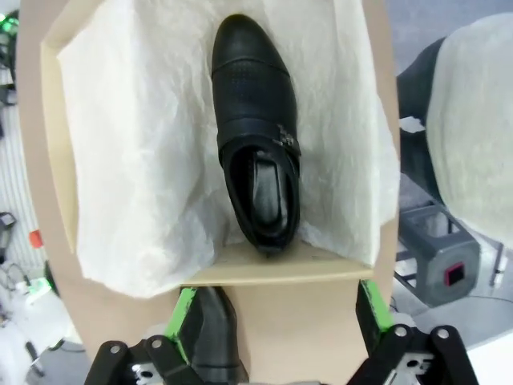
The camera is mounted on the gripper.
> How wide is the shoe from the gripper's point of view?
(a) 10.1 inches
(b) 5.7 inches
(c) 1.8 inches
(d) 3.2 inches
d
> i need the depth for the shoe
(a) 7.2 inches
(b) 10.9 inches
b
